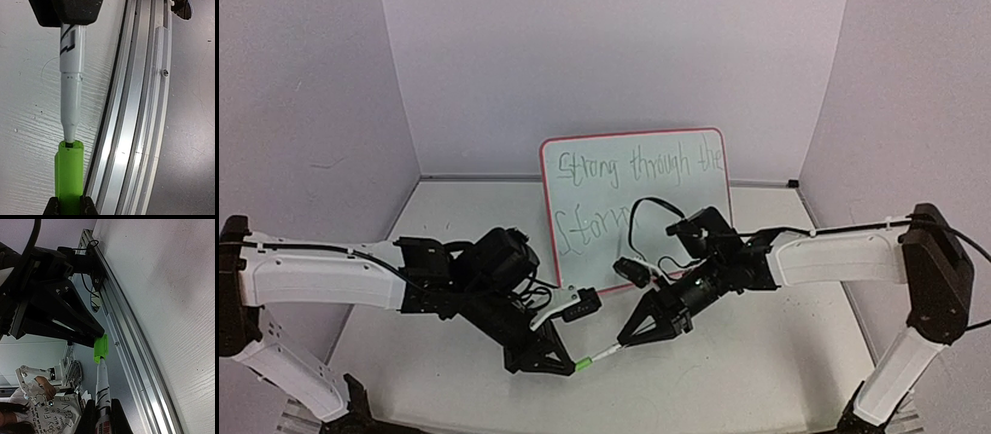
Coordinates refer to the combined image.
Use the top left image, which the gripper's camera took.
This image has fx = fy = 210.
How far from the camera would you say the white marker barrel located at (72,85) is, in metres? 0.079
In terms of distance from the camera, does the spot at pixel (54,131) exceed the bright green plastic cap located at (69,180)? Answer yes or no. Yes.
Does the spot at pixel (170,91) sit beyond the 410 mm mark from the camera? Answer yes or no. No.
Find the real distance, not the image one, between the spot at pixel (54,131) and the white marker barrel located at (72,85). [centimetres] 15.4
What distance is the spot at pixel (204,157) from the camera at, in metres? 0.338
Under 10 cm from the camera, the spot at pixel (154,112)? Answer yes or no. No.
